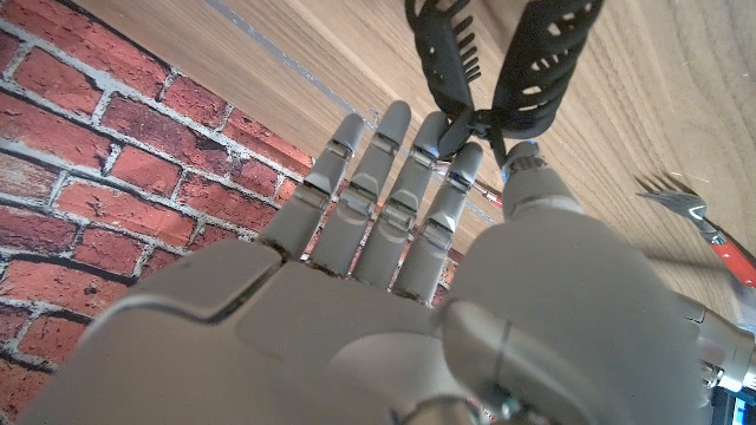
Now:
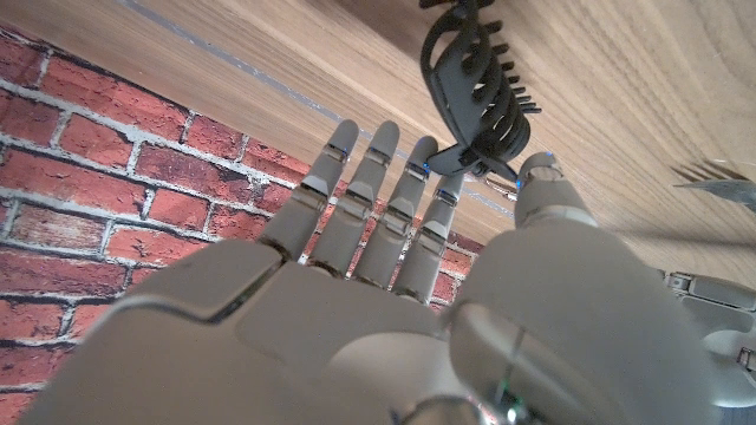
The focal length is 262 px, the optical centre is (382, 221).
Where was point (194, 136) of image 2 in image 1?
[173, 96]
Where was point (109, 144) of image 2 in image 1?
[74, 88]
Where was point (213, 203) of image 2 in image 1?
[185, 170]
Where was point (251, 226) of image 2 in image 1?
[224, 199]
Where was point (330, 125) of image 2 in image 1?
[322, 102]
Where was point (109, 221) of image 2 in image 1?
[63, 171]
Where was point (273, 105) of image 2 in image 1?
[265, 71]
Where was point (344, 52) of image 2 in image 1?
[347, 18]
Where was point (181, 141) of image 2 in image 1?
[158, 98]
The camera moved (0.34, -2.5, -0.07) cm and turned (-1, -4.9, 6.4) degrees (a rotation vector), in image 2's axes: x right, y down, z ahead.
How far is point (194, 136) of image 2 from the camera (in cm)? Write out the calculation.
Same point in image 1: (173, 96)
Lens distortion: small, but non-square pixels can throw off triangulation
Depth by eye ≈ 48.8 cm
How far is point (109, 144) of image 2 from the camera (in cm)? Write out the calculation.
Same point in image 1: (74, 88)
Lens distortion: small, but non-square pixels can throw off triangulation
Depth by eye ≈ 42.7 cm
